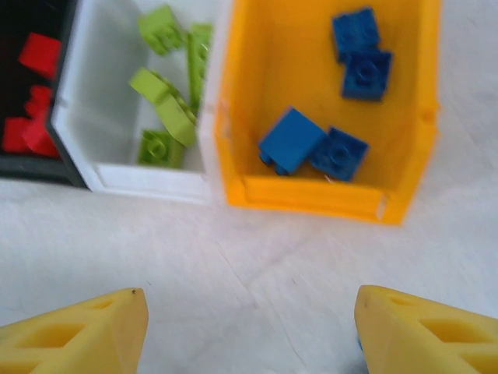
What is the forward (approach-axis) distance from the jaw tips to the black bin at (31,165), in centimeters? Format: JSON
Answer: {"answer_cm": 17.3}
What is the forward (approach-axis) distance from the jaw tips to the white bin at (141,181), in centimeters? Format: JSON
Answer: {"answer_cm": 14.5}
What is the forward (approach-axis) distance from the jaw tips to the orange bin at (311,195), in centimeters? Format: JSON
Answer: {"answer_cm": 11.2}
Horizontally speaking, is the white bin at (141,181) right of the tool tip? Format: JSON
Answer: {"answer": false}
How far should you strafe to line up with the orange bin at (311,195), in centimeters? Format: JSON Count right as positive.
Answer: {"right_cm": 4.2}
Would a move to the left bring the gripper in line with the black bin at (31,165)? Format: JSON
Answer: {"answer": true}
